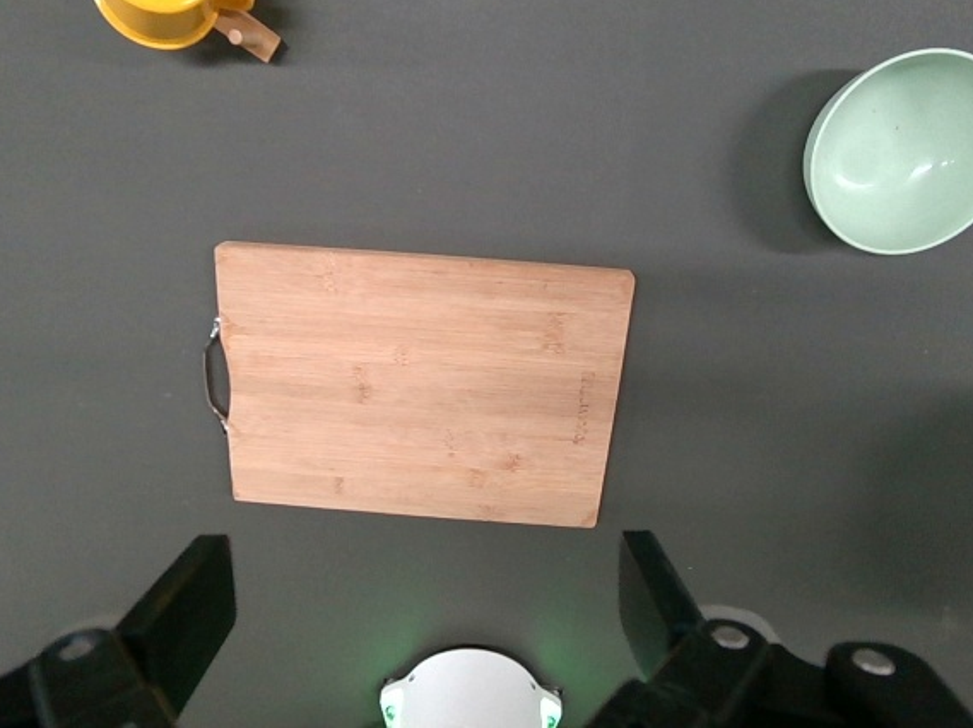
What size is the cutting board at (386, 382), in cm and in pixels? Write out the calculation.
Real size ≈ 32.6 cm
Edge pixels: (229, 371), (617, 399)
Size in the image = sqrt((617 - 229)^2 + (399 - 371)^2) = 389 px
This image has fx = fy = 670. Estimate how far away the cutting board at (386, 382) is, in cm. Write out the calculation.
Distance from the camera = focal length * real size / size in the image = 670 * 32.6 / 389 = 56.1 cm
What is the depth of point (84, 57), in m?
0.49
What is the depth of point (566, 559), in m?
0.62
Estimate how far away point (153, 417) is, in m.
0.59
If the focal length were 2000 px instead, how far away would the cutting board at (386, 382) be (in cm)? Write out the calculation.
Distance from the camera = focal length * real size / size in the image = 2000 * 32.6 / 389 = 167.6 cm
